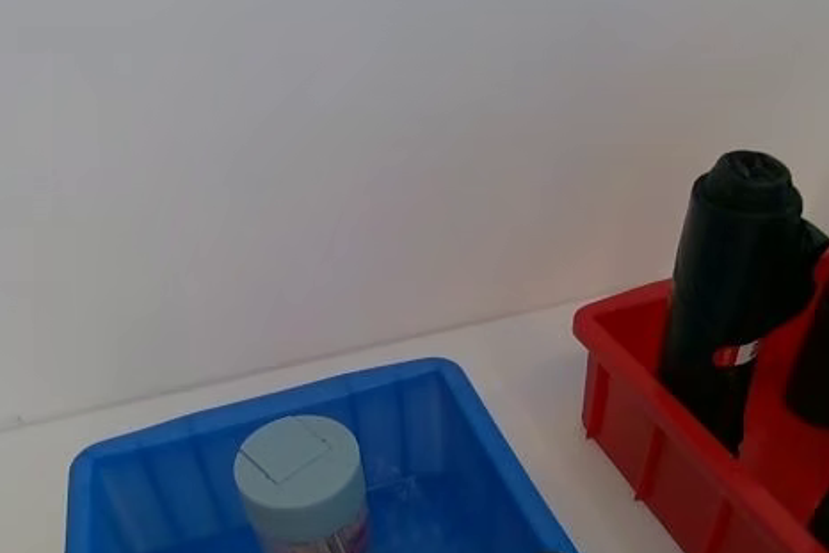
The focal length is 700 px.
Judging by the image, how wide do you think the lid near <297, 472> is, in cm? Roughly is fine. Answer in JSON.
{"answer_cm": 4}
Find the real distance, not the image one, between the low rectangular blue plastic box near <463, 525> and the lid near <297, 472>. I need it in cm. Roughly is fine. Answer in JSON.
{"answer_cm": 11}
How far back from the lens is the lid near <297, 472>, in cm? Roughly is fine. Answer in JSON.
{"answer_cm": 26}
